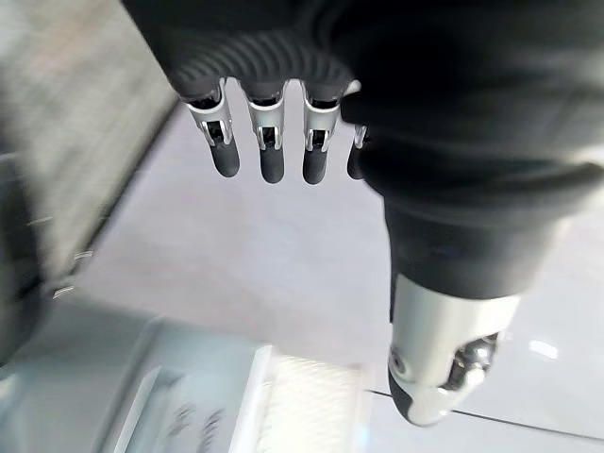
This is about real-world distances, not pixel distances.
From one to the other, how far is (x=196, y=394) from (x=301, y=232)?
0.67m

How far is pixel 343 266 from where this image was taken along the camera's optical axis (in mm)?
916

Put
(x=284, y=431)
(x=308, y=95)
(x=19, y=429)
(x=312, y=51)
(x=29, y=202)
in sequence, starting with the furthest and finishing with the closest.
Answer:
(x=284, y=431) > (x=19, y=429) > (x=29, y=202) > (x=308, y=95) > (x=312, y=51)

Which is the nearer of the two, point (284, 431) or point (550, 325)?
point (284, 431)

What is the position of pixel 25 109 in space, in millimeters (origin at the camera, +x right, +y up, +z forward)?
(-624, 298, 646)

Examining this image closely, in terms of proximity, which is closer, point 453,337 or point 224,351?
point 453,337

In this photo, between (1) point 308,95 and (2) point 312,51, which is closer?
(2) point 312,51

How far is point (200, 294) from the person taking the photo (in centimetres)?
86.7

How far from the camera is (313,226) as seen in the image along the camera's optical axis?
0.96 m

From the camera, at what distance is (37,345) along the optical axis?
0.33 m

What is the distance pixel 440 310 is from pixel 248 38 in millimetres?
73

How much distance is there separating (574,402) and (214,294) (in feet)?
3.38

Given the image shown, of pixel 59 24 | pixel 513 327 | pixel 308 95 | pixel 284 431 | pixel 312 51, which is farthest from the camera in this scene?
pixel 513 327

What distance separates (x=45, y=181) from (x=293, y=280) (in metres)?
0.68

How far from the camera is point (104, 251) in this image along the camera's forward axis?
35.42 inches

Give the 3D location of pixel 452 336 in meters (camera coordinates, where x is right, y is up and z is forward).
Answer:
(0.036, -0.023, 0.074)

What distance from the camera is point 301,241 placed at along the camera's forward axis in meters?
0.94

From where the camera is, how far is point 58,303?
1.156ft

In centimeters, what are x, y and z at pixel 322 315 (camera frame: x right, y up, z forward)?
(4.2, -21.0, 86.0)

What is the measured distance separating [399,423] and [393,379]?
31.64 inches

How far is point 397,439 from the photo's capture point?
753 millimetres

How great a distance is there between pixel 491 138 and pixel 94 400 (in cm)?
41.0

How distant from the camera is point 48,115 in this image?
69.8 centimetres
